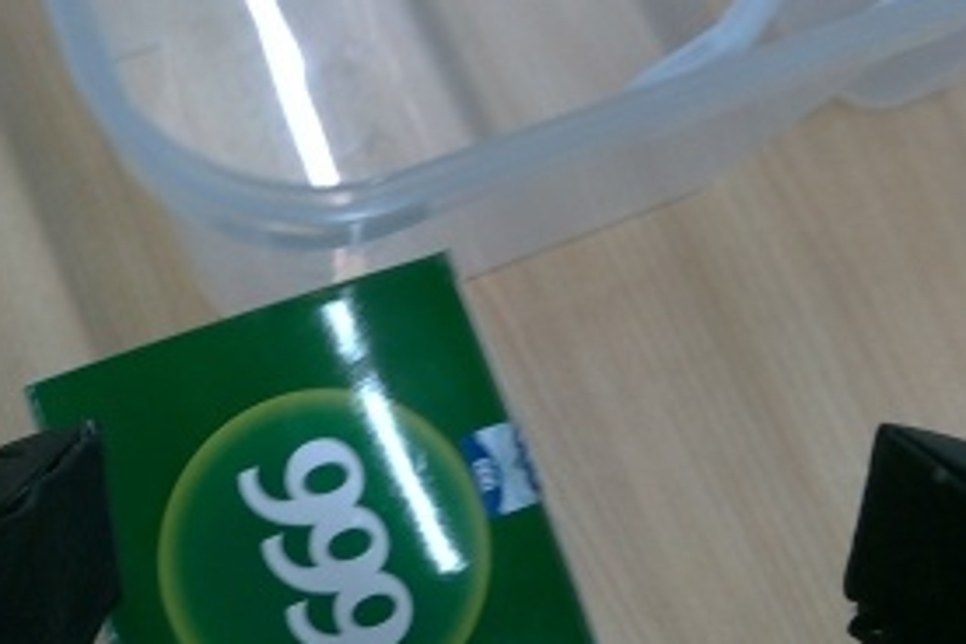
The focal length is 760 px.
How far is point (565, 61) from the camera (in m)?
0.241
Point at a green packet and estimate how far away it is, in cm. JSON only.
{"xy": [355, 642], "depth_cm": 12.3}
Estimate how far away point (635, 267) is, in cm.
23.1
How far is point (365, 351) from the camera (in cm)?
13.0
